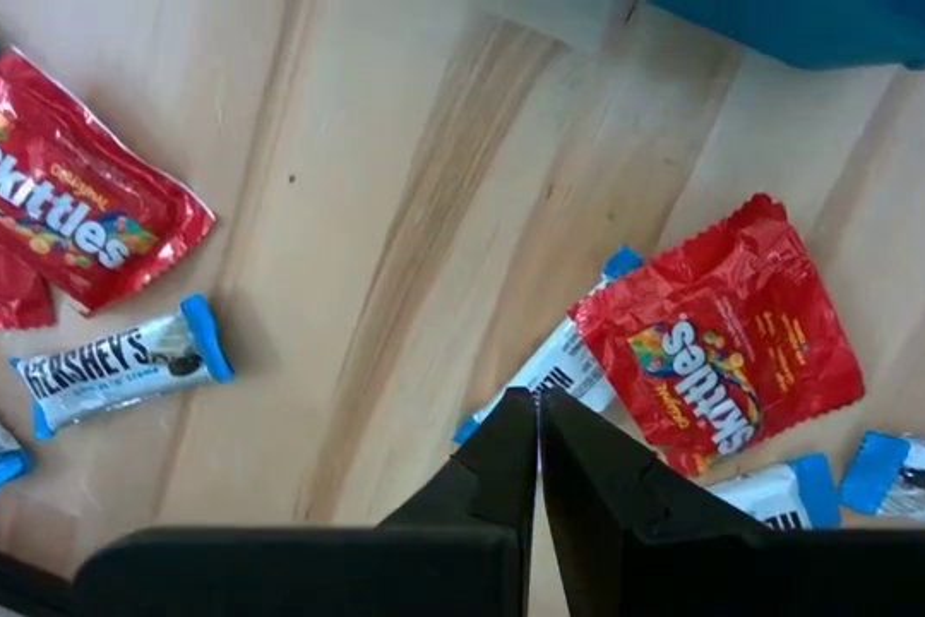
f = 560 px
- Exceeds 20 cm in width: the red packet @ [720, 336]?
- nope
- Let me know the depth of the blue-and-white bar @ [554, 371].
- 18.9 cm or so.
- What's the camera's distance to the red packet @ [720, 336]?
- The depth is 17.5 cm.
